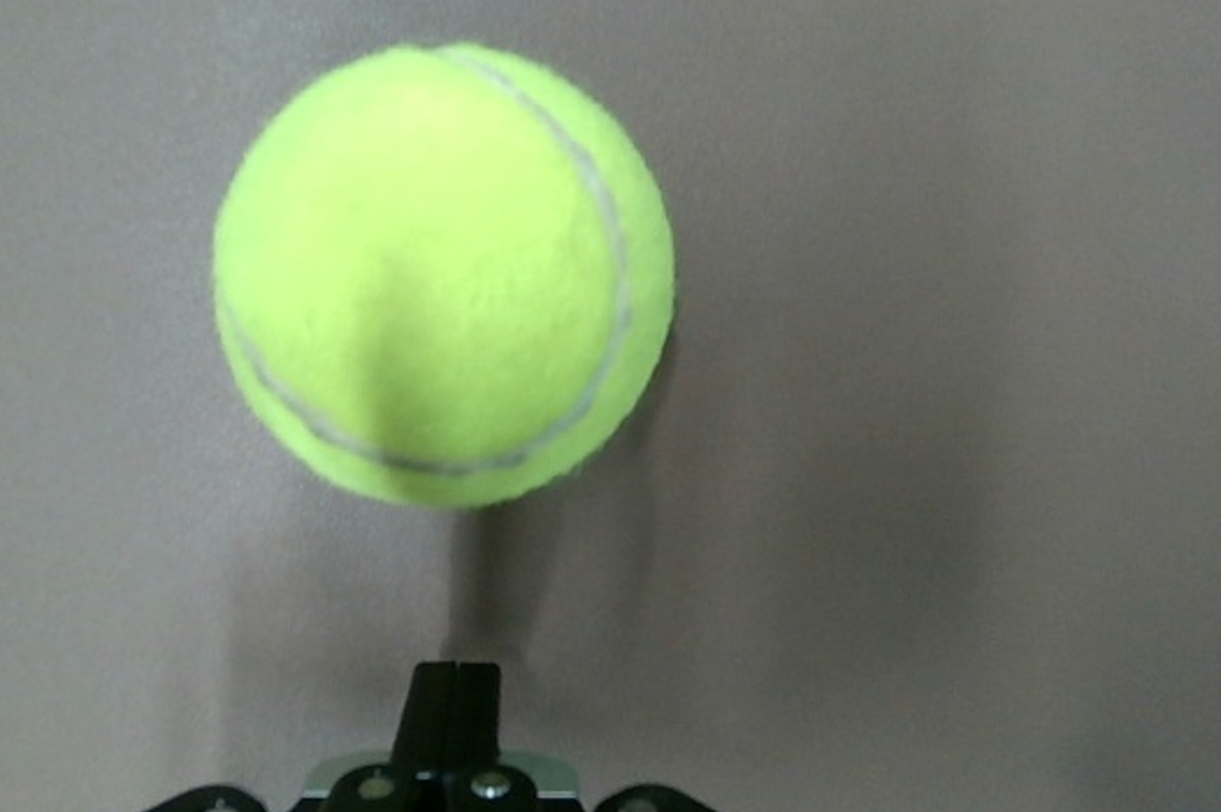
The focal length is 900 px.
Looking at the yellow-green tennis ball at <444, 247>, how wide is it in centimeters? 6.2
